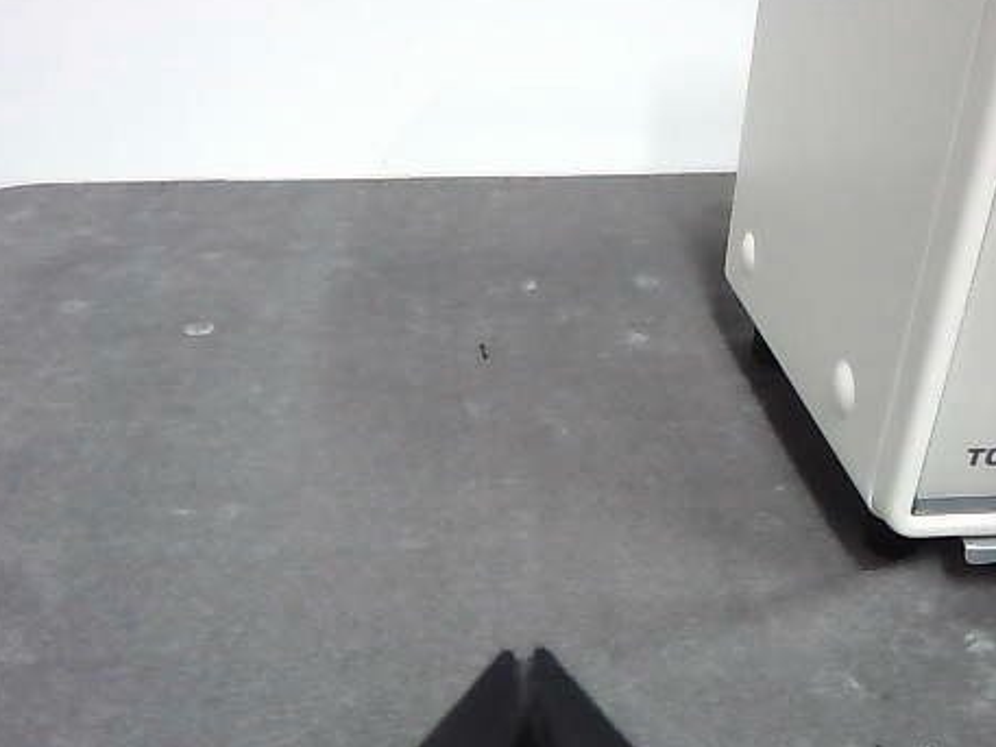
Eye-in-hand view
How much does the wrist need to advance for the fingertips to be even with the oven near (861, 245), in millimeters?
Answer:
Approx. 216 millimeters.
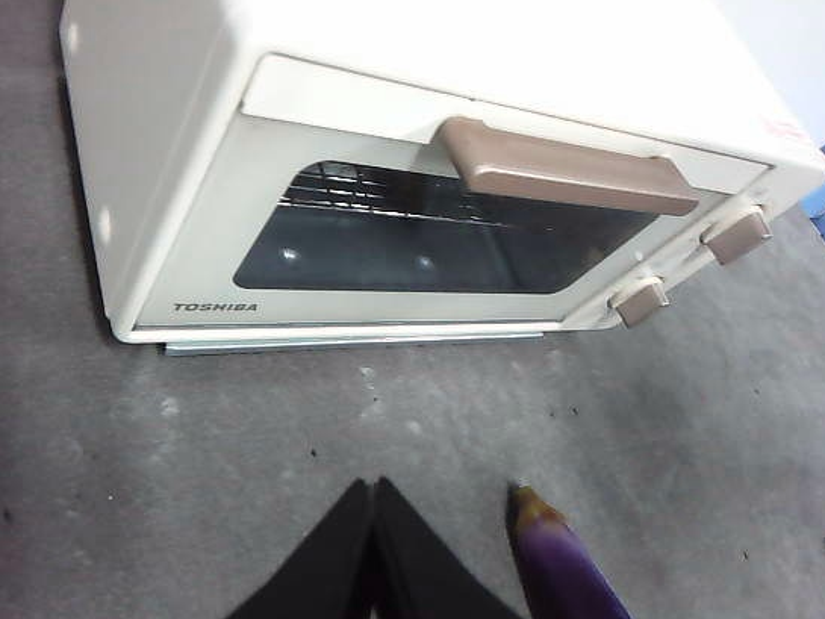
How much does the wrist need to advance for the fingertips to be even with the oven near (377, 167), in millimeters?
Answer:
Approx. 169 millimeters.
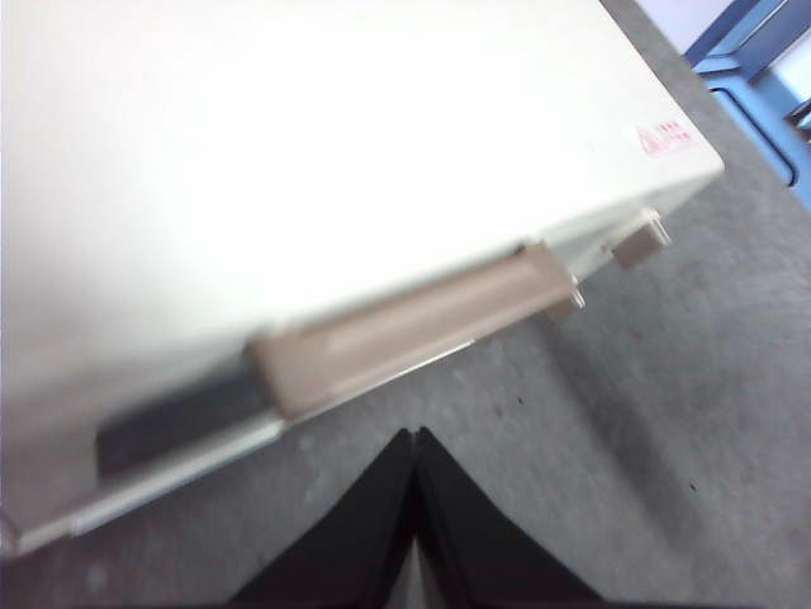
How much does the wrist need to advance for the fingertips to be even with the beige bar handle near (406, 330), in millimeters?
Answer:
Approx. 74 millimeters.
